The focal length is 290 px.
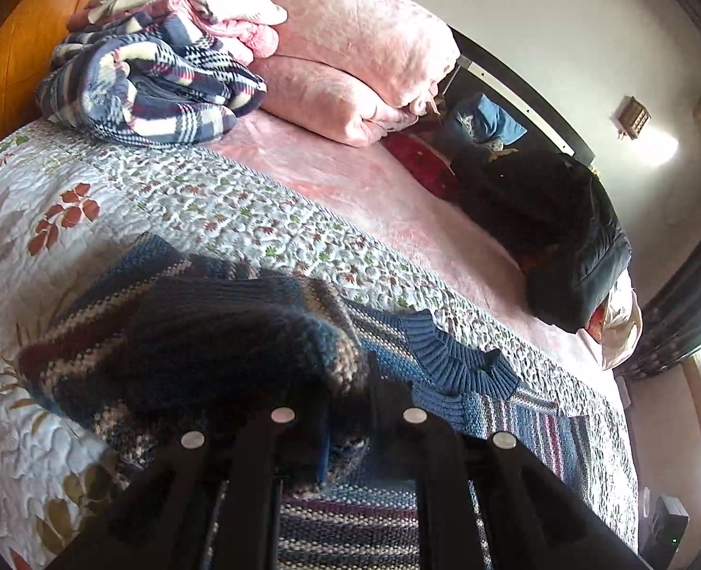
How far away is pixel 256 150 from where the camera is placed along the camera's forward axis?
0.411m

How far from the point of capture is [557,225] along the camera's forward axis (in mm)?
542

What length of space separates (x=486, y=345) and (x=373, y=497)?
0.279m

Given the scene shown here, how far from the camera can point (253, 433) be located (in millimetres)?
68

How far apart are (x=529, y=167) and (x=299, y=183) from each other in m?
0.671

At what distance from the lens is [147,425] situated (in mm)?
123

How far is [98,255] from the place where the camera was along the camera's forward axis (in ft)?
0.604

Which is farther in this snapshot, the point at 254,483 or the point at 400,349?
the point at 400,349

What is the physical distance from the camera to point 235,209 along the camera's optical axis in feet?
0.966

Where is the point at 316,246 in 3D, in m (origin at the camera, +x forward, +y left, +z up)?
(0.322, 0.037, 0.043)

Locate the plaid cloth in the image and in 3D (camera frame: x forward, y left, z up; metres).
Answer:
(147, 96), at (0.233, 0.244, 0.228)

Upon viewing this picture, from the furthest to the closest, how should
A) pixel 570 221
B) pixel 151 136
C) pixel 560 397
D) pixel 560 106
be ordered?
pixel 560 106
pixel 570 221
pixel 560 397
pixel 151 136

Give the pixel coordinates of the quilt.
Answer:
(85, 215)

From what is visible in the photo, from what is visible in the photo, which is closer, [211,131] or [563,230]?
[211,131]

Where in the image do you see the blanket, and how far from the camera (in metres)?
[370, 63], 0.422 metres

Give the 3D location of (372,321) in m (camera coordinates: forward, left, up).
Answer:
(0.272, -0.021, -0.034)

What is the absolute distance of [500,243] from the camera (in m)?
0.670

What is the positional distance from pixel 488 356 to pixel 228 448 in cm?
35.2

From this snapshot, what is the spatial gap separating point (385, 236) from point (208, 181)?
253mm

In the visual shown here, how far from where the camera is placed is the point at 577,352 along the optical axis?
532mm
